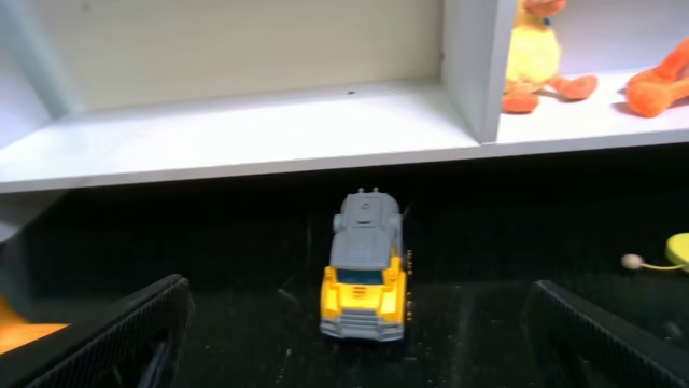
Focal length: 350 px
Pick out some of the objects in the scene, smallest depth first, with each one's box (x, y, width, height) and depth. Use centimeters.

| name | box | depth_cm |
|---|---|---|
| yellow gray toy truck | [320, 189, 91, 153] | 23.9 |
| orange plush toy | [627, 38, 62, 79] | 27.5 |
| yellow toy with string | [622, 233, 67, 40] | 29.1 |
| white shelf | [497, 69, 192, 75] | 30.0 |
| yellow plush duck | [503, 0, 94, 113] | 32.1 |
| white shelf | [0, 82, 478, 111] | 34.9 |

